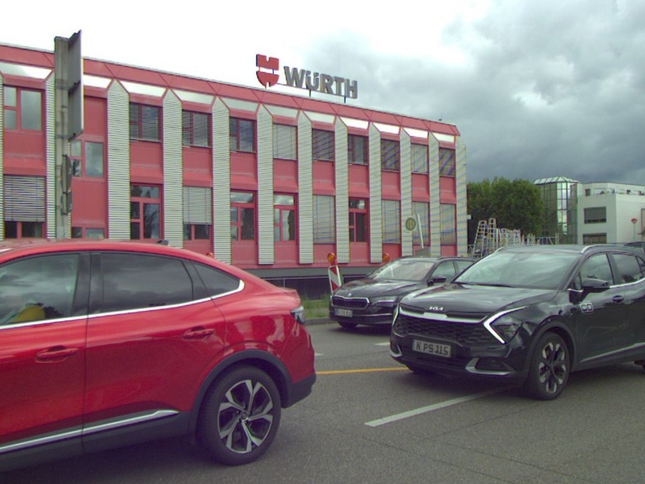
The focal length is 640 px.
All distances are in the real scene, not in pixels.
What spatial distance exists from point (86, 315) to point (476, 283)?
18.0ft

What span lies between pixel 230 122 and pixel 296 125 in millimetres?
3655

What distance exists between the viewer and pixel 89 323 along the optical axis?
3709 mm

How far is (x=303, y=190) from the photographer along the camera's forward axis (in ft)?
89.0

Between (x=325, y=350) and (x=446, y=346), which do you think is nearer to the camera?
(x=446, y=346)

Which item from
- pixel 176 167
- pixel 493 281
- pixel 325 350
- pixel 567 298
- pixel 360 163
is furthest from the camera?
pixel 360 163

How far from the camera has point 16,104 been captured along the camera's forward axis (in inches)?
764

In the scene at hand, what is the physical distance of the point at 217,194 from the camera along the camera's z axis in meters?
24.3

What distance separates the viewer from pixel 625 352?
7958 mm

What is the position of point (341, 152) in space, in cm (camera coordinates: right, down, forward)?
(79, -381, 2867)

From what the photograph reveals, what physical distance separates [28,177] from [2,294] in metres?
17.5

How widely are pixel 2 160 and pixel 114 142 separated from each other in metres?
3.84

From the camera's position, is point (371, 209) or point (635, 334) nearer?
point (635, 334)

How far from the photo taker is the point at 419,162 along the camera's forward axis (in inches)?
1266

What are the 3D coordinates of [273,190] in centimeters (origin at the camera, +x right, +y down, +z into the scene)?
(-204, -206, 2602)

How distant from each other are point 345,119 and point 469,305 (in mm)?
22858

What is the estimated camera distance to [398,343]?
7630mm

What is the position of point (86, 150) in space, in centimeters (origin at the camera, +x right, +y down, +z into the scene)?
(-942, -354, 2454)

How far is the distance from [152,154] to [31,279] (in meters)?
19.4

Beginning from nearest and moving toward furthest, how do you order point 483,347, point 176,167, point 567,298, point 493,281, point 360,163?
point 483,347 → point 567,298 → point 493,281 → point 176,167 → point 360,163

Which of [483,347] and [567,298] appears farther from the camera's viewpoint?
[567,298]

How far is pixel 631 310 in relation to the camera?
7909 millimetres

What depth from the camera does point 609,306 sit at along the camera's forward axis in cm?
776
